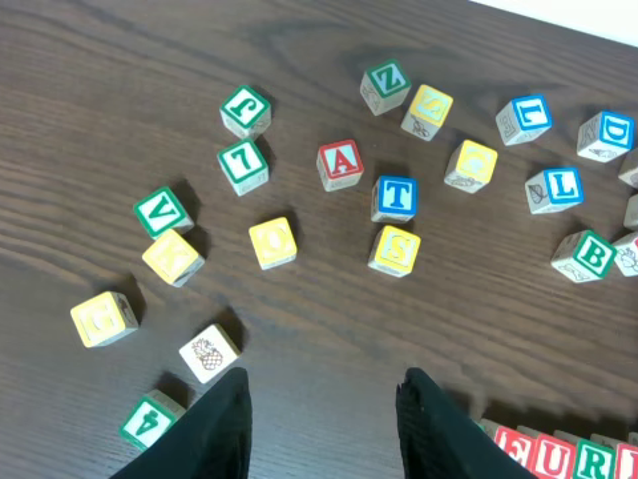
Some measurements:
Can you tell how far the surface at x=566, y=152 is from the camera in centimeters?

The surface at x=566, y=152 sits about 39.2 centimetres away.

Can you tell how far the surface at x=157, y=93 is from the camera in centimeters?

It's 37.3 centimetres away.

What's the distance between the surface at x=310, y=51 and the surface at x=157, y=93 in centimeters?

Around 14.1 centimetres, point to point.

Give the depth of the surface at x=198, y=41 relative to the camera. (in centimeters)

Estimated at 38.6 centimetres.

